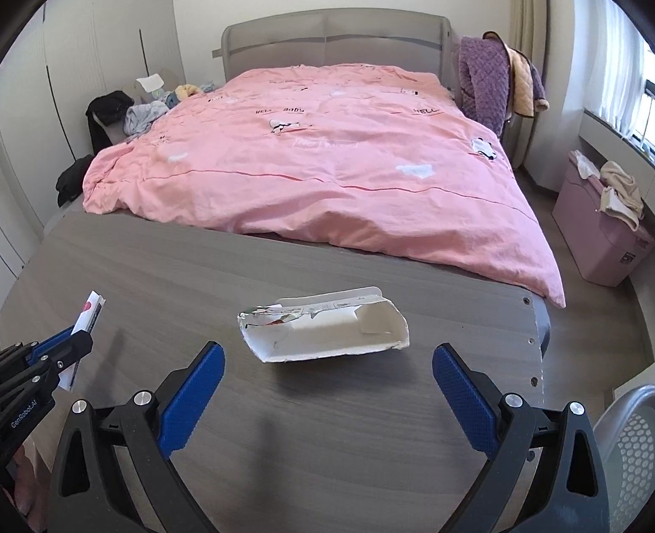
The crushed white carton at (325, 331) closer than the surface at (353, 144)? yes
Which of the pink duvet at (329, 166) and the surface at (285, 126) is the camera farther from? the surface at (285, 126)
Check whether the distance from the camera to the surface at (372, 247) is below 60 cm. yes
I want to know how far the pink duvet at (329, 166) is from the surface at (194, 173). 28.8 cm
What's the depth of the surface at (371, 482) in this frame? 10.3 cm
